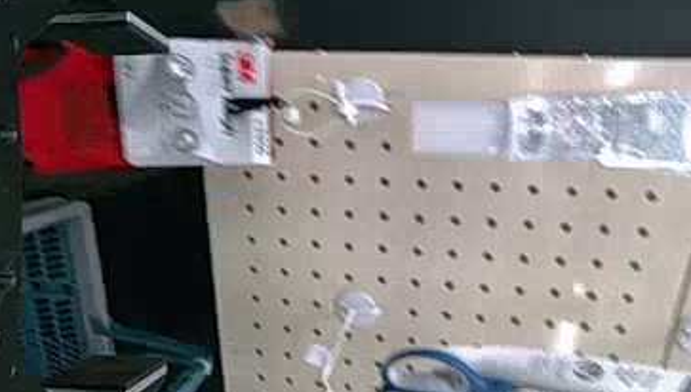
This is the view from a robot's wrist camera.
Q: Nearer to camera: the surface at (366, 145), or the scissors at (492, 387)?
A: Looks like the scissors at (492, 387).
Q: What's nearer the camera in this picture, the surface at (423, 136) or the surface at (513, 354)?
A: Closer: the surface at (513, 354)
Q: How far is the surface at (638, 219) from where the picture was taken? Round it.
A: About 0.31 meters.
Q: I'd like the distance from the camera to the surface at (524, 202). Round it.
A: 0.32 meters from the camera.
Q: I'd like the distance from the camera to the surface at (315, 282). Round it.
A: Approximately 0.37 meters.
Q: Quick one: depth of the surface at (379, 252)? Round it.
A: Maybe 0.35 meters.
